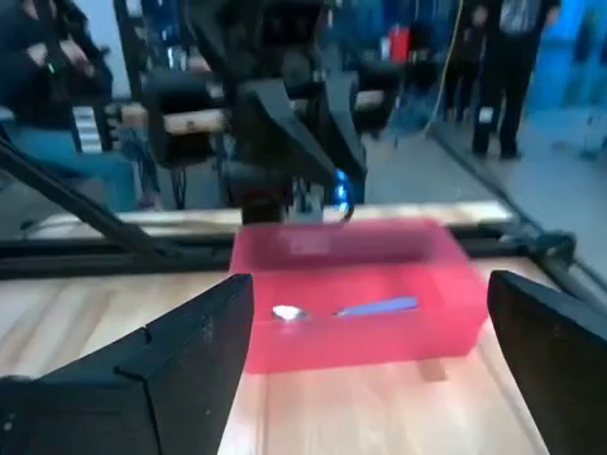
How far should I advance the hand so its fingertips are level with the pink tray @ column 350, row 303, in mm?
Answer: 318 millimetres.
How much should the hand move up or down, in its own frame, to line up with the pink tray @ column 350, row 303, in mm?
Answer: Down: 199 millimetres.
